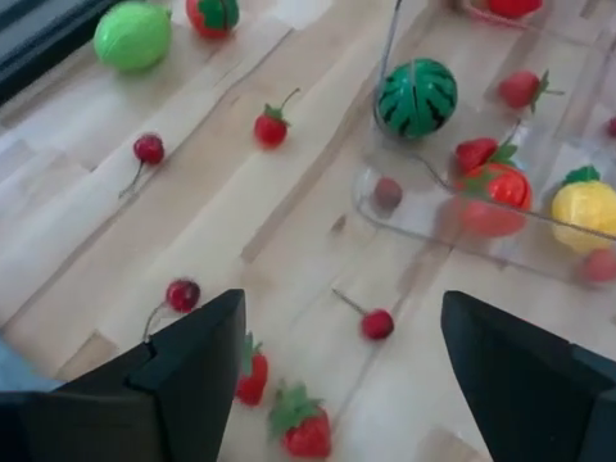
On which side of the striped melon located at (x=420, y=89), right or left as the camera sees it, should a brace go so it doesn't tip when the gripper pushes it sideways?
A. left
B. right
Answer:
B
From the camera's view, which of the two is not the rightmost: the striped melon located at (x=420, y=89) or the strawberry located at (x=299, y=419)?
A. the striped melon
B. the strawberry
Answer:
B
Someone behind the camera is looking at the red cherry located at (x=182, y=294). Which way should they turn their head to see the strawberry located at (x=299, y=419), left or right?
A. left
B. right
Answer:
B
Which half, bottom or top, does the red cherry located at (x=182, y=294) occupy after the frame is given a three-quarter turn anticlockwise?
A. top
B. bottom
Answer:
A
